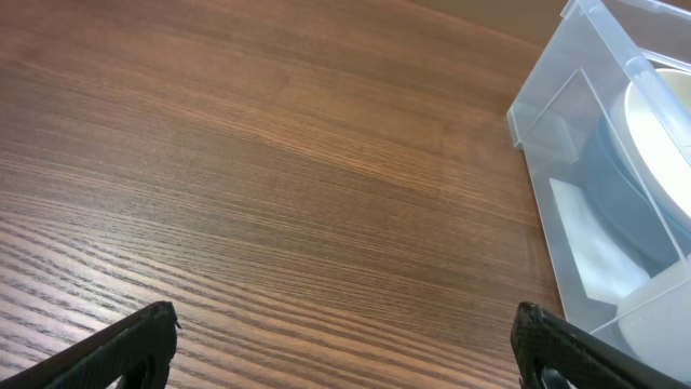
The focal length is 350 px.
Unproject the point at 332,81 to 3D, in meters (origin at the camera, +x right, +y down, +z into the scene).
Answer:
(-0.015, -0.118, 0.363)

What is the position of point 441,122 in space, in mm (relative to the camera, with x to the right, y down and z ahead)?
(98, -76, 365)

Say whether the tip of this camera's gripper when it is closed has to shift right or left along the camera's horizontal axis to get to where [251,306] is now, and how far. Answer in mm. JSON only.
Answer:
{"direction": "left", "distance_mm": 56}

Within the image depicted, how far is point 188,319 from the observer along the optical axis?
196 mm

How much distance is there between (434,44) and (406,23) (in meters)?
0.056

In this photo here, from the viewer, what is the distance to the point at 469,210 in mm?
298

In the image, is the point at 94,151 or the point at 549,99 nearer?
the point at 94,151

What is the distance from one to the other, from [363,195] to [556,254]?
0.551ft

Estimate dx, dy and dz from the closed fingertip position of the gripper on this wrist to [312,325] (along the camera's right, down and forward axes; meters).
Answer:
(-0.019, 0.044, 0.115)

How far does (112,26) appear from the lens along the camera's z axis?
337 mm

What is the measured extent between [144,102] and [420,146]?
24.4 cm

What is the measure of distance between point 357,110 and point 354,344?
0.219 meters

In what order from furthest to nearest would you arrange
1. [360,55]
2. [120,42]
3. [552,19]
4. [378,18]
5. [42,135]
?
[552,19] > [378,18] > [360,55] > [120,42] > [42,135]

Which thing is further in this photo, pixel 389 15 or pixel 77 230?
pixel 389 15

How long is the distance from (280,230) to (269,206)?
2.1 centimetres

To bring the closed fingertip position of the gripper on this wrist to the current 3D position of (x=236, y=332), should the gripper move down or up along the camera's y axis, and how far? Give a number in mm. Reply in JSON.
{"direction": "down", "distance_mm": 44}

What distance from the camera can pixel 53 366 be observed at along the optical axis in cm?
6.1

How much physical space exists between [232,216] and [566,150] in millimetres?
289

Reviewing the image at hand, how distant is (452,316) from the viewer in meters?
0.235

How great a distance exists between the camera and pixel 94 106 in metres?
0.272

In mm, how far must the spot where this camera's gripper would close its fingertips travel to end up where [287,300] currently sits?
129

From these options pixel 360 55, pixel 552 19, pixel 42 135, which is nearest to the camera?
pixel 42 135

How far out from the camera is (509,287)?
0.849ft

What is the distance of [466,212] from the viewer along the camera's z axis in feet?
0.970

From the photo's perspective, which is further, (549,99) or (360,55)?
(360,55)

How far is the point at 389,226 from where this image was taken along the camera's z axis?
268 mm

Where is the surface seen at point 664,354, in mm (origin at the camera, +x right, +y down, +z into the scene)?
(197, 99, 215)
